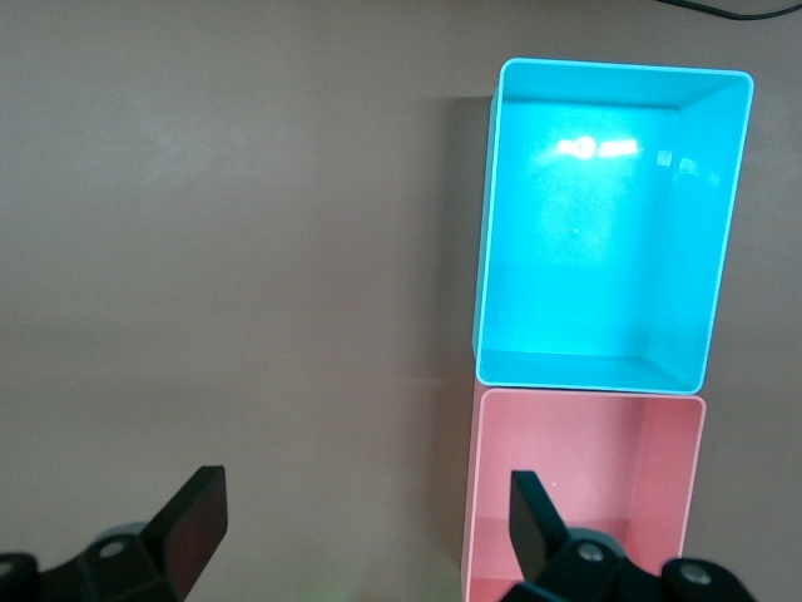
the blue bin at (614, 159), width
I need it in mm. 243
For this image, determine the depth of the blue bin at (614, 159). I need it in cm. 56.3
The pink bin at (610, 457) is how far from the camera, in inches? 24.5
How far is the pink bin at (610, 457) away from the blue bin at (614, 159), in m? 0.371
